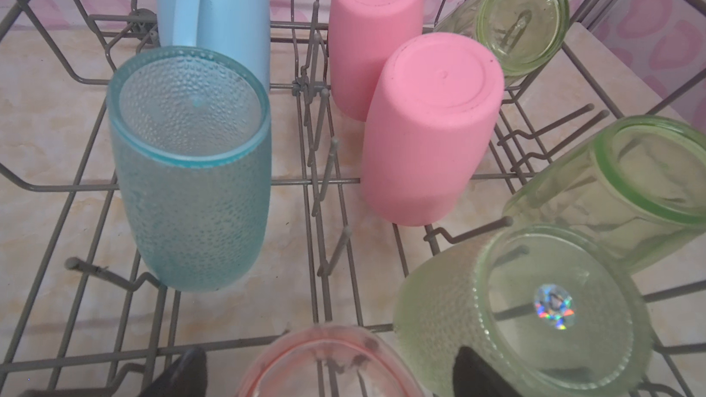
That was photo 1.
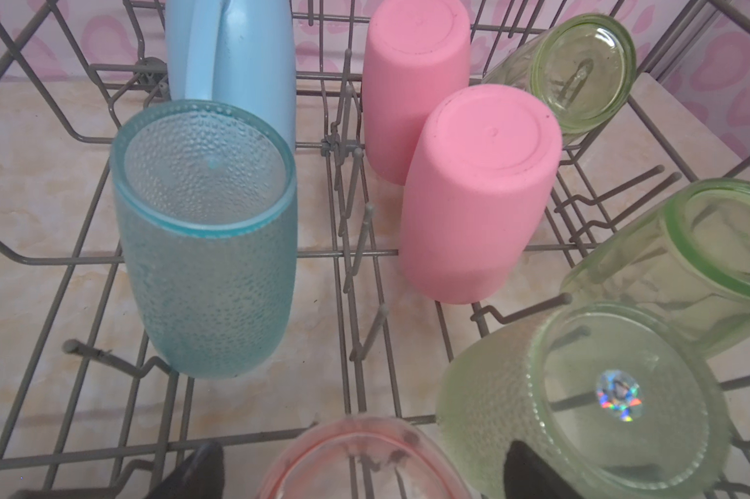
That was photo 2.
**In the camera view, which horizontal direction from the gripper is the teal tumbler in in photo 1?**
left

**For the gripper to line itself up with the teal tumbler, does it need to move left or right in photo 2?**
left

